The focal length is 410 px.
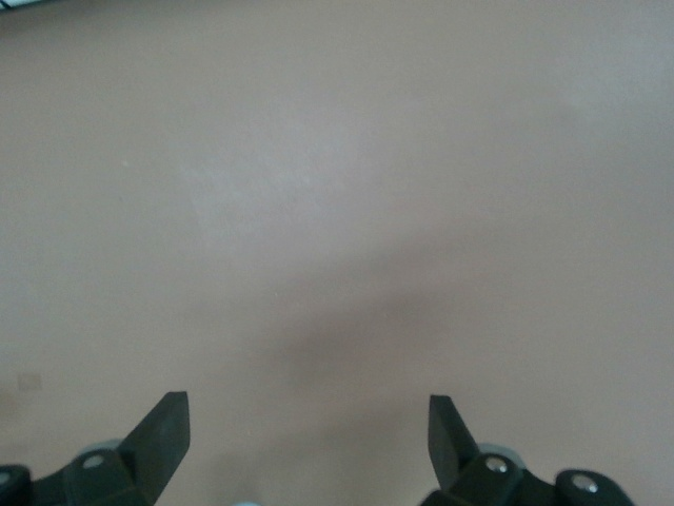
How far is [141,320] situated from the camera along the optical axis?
0.553 meters

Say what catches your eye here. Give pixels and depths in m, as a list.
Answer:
- table (309,438): 0.586 m

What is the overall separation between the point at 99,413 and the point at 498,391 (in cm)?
57.0

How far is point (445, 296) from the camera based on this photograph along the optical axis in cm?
57.8

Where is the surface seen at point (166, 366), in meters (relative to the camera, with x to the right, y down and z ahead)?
(-0.239, 0.154, 0.561)

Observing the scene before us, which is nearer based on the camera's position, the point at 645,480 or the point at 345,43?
the point at 345,43

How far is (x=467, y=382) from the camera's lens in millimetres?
593

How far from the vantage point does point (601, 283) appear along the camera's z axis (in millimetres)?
591

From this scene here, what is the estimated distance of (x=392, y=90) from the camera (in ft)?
1.789

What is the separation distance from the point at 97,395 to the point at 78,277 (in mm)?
166

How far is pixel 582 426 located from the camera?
0.612 meters

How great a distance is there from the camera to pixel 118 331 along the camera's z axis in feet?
1.811

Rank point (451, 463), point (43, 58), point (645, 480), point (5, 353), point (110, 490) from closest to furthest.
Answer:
point (110, 490)
point (451, 463)
point (43, 58)
point (5, 353)
point (645, 480)

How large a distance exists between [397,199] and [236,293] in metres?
0.255

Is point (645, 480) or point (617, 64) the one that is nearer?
point (617, 64)

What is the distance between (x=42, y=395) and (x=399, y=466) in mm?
512

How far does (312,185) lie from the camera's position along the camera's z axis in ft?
1.806

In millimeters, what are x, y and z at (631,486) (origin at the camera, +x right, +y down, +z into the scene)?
(453, 360, 628)
